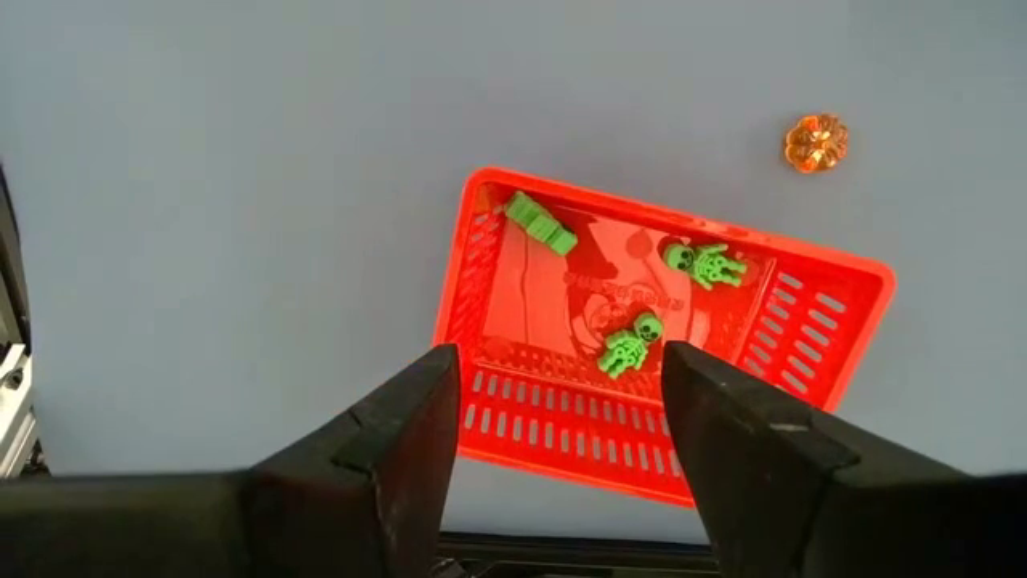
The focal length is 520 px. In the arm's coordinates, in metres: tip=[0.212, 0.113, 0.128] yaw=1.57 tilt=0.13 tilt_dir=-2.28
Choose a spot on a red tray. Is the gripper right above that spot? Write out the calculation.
Red tray: at (562, 423)
Where the gripper would land: (565, 256)
Gap right in the image ≈ 0.001 m
Gap up in the image ≈ -0.071 m
Image right, in the arm's axes = (cos(yaw), sin(yaw)) = (cos(1.57), sin(1.57)) = (0.001, 1.000)
Image up, in the arm's axes = (-sin(yaw), cos(yaw)) = (-1.000, 0.001)
Move = gap right * image right + gap up * image up = 0.001 * (0.001, 1.000) + (-0.071) * (-1.000, 0.001) = (0.071, 0.001) m
Target = tip + move = (0.212, 0.113) + (0.071, 0.001) = (0.283, 0.114) m
Distance to move = sqrt(0.071^2 + 0.001^2) = 0.071 m
Lined up (within 0.02 m)? 0.071 >= 0.02, so no
